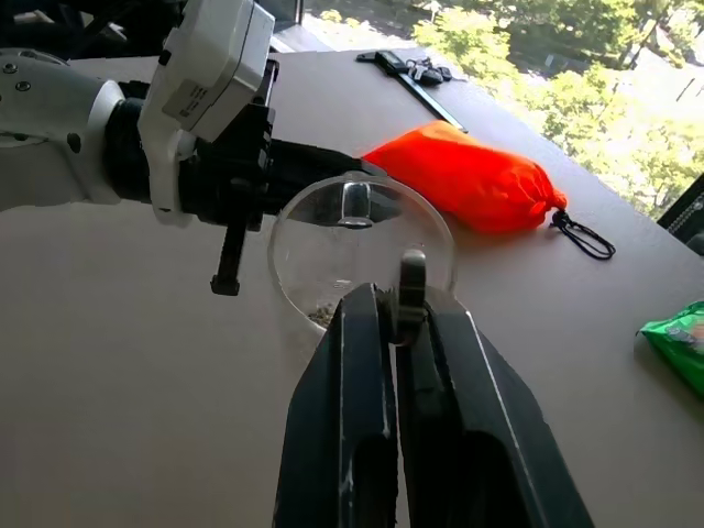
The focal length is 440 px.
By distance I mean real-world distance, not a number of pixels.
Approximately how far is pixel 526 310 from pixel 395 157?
19.2cm

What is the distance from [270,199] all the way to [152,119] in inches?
2.49

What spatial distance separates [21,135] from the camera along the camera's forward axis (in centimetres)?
18.9

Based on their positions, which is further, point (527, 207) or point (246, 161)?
point (527, 207)

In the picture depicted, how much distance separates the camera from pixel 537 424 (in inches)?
2.47

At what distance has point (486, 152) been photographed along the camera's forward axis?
0.416m

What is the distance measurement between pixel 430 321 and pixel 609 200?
55.0cm

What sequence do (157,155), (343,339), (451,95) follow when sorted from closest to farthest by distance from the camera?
(343,339)
(157,155)
(451,95)

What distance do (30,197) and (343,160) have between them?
155mm

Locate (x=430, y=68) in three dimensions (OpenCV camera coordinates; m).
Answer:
(0.128, -0.312, 0.672)

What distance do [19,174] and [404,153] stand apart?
32.2 centimetres

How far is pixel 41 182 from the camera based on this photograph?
0.204 metres

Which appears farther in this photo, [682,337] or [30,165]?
[682,337]

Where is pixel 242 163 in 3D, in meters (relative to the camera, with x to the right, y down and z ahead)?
(-0.049, -0.049, 0.202)

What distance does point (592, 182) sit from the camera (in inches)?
21.75

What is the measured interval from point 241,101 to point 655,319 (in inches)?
16.30

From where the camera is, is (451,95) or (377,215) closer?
(377,215)

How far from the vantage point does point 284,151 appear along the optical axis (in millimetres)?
214

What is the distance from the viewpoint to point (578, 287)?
0.410 meters

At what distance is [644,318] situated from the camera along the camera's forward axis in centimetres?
39.7

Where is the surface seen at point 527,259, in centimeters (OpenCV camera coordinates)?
(17.5, -1.0, 42.5)

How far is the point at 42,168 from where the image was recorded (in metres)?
0.198

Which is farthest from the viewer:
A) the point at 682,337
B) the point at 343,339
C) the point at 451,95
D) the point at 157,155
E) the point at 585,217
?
the point at 451,95
